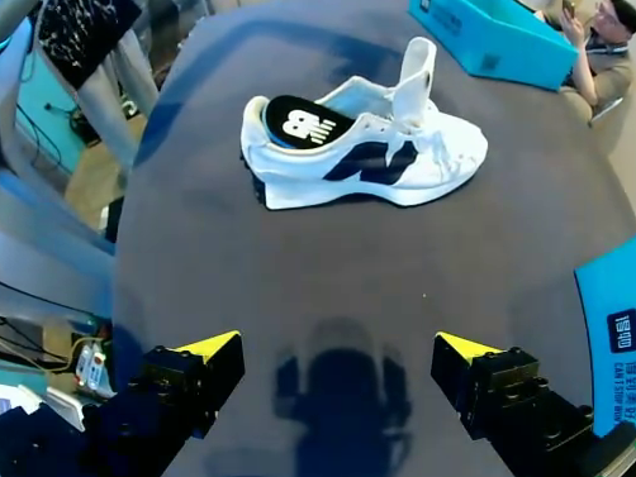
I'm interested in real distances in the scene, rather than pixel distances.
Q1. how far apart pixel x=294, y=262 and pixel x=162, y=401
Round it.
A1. ~24 cm.

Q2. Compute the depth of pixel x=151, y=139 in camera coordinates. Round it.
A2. ~39 cm.

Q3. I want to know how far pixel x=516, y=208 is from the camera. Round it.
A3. ~29 cm.

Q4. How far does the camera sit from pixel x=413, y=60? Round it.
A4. ~19 cm.

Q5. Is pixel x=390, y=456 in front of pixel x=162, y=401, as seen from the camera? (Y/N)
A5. N.

